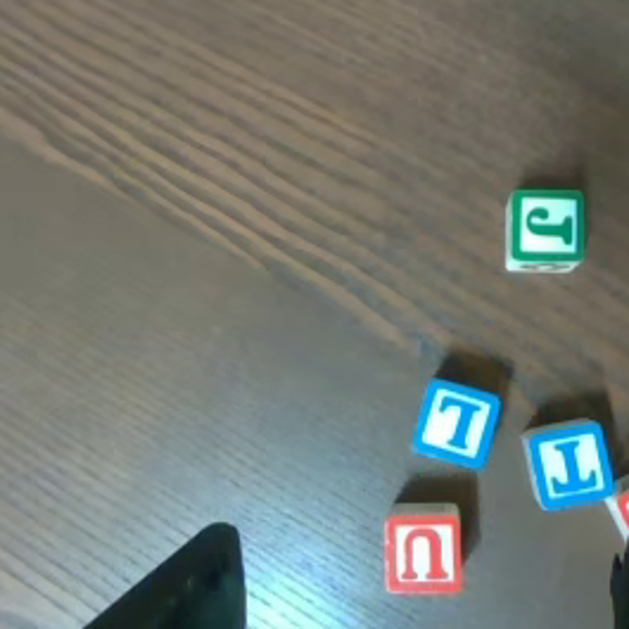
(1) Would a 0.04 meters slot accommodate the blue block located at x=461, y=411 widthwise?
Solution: yes
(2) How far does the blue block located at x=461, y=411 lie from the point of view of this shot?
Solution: roughly 31.3 centimeters
